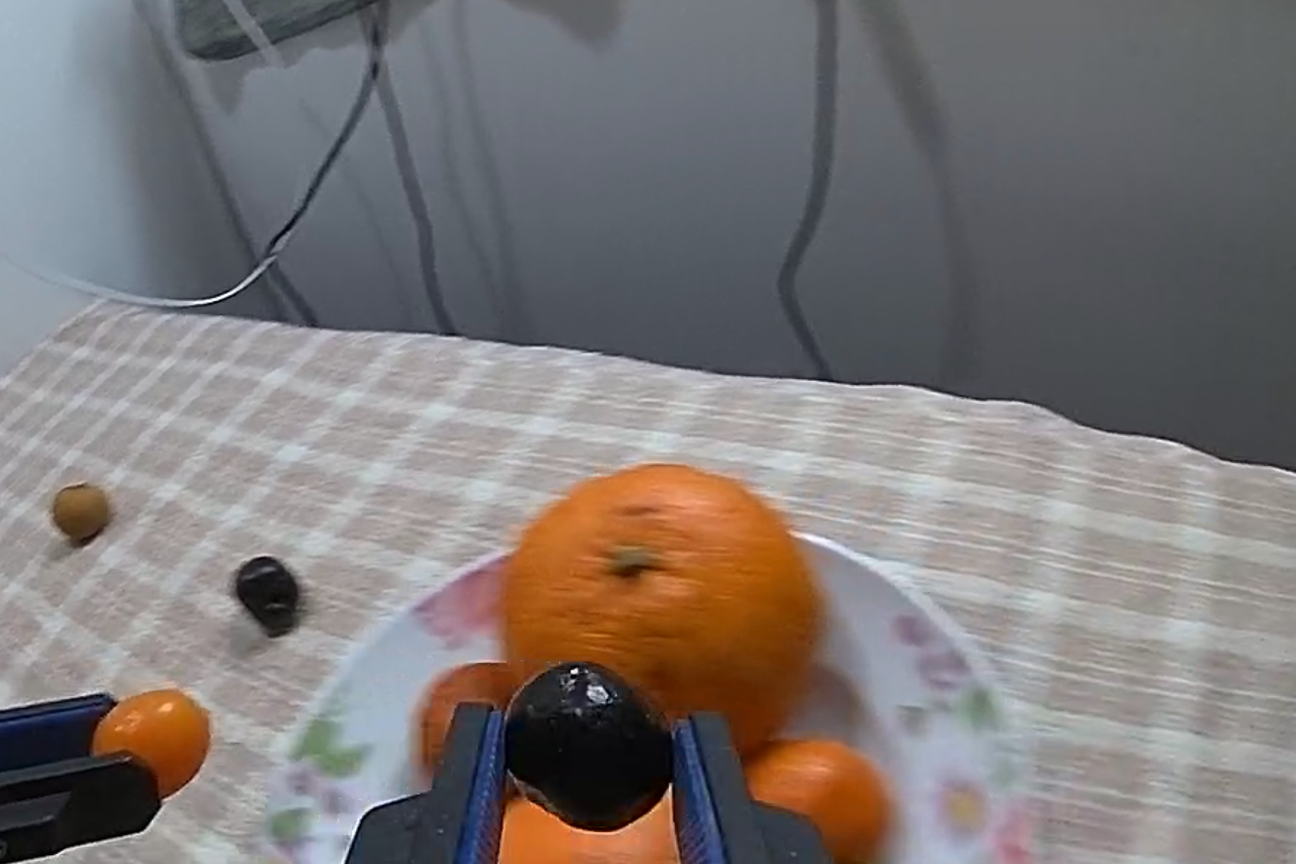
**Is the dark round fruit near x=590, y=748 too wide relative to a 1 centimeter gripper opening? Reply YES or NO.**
YES

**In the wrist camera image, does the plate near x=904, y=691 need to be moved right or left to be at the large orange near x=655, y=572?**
left

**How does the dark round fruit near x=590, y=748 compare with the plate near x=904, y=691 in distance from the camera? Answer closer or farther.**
closer

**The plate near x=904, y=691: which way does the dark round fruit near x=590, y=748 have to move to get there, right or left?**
right

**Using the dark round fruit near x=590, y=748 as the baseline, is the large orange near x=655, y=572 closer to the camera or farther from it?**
farther

